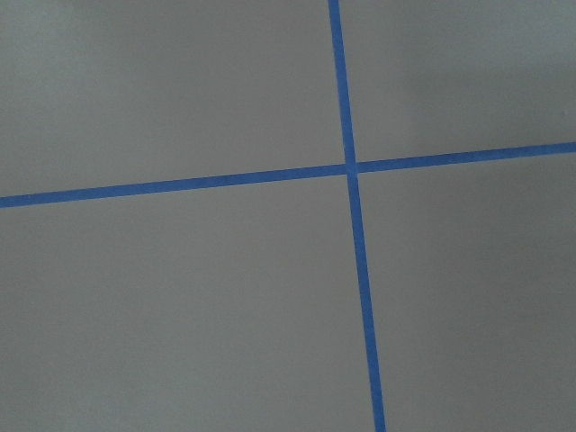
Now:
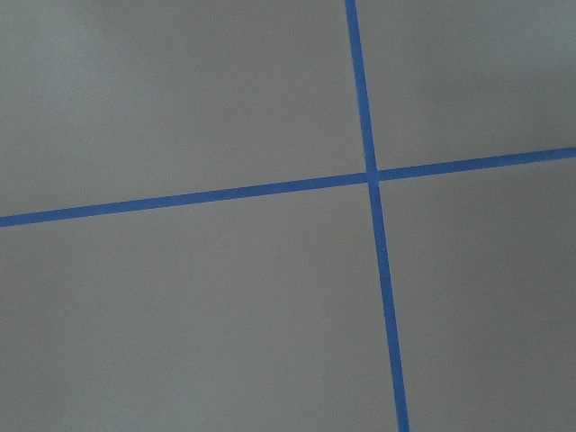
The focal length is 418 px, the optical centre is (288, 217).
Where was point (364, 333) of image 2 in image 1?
[340, 324]
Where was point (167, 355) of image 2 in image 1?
[142, 344]
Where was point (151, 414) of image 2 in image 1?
[124, 404]
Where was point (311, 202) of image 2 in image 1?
[290, 193]
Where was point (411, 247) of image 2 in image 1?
[389, 240]
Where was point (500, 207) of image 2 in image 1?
[477, 201]
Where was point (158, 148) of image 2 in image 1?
[137, 134]
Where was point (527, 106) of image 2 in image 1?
[505, 103]
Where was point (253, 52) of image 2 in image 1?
[235, 41]
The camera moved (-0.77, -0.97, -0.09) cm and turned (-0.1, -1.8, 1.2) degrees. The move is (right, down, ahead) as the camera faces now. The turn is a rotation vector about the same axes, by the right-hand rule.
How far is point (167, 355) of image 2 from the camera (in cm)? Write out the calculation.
In image 1: (142, 344)
Lens distortion: small
With the camera's turn undone = (142, 344) rotated by (0.1, 1.8, -1.2) degrees = (159, 345)
Disparity in y = 345 - 355 = -10 px
Pixels from centre = 345 - 217 = 128 px
Depth = (focal length * move down - pixels from centre * move ahead) / disparity = (418 * (-0.97) - 128 * (-0.09)) / (-10) = (-405.46 - (-11.52)) / (-10) = -393.94 / (-10) = 39.4 cm
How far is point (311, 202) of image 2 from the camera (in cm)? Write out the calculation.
In image 1: (290, 193)
Lens distortion: small
With the camera's turn undone = (290, 193) rotated by (0.1, 1.8, -1.2) degrees = (303, 192)
Disparity in y = 192 - 202 = -10 px
Pixels from centre = 192 - 217 = -25 px
Depth = (focal length * move down - pixels from centre * move ahead) / disparity = (418 * (-0.97) - (-25) * (-0.09)) / (-10) = (-405.46 - 2.25) / (-10) = -407.71 / (-10) = 40.8 cm
